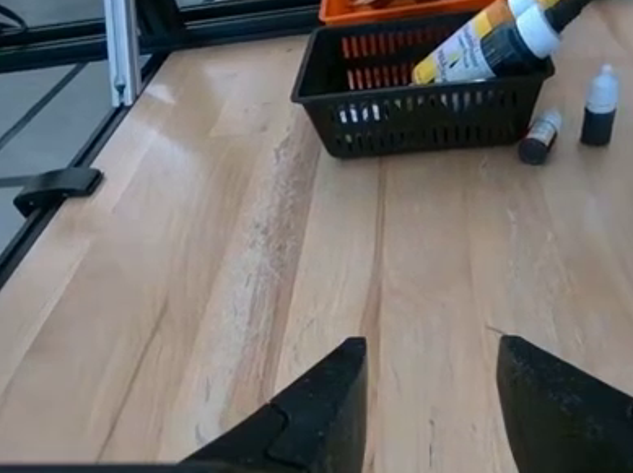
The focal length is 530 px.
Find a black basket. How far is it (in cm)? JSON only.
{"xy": [375, 116], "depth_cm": 33.1}
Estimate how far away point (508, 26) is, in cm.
29.9
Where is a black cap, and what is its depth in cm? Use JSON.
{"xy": [570, 5], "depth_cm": 28.6}
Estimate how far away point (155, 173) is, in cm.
39.2
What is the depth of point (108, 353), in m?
0.272
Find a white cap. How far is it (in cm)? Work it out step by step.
Pixel: (537, 34)
Endpoints: (524, 12), (551, 53)
Size in pixels = √((551 - 524)² + (53 - 12)²) = 49 px
Actual size ≈ 2.6 cm
Depth = focal length × actual size / size in pixels = 530 × 2.6 / 49 = 28.1 cm
